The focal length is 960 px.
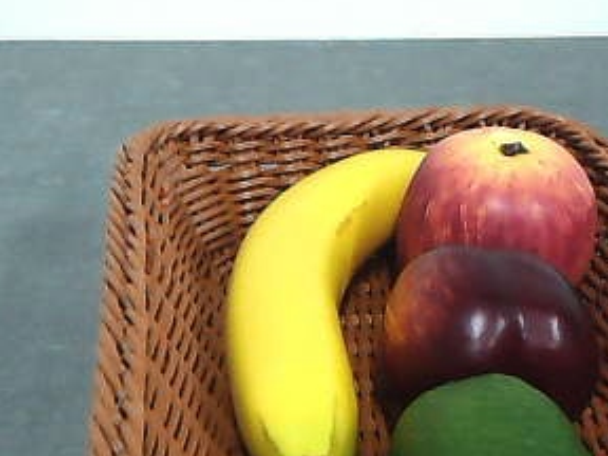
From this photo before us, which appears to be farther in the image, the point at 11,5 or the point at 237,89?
the point at 11,5

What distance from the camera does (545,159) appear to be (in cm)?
33.3

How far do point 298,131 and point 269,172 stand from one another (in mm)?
20

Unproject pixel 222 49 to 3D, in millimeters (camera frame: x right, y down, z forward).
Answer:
(-58, -125, 692)

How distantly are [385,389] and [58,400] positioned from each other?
11.4 centimetres

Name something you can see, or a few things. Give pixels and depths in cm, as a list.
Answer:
- dark purple plum-like fruit (488, 317): 27.3 cm
- brown wicker basket (144, 450): 22.7 cm
- red apple (501, 195): 31.9 cm
- yellow banana (294, 336): 28.3 cm

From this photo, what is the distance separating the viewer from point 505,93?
24.41 inches

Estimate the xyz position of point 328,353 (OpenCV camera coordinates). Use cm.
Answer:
(0.7, 3.7, 27.9)

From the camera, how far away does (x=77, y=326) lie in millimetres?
371

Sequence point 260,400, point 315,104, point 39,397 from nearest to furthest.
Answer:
point 260,400
point 39,397
point 315,104

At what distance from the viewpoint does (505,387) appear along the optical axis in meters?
0.25

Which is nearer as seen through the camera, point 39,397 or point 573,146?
point 39,397

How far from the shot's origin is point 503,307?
0.899 feet

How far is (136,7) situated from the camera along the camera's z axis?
693 millimetres

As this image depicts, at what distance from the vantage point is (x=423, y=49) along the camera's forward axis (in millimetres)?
699

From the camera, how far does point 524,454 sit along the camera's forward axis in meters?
0.23

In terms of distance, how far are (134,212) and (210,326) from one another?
0.156ft

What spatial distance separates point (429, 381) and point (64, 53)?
0.48 m
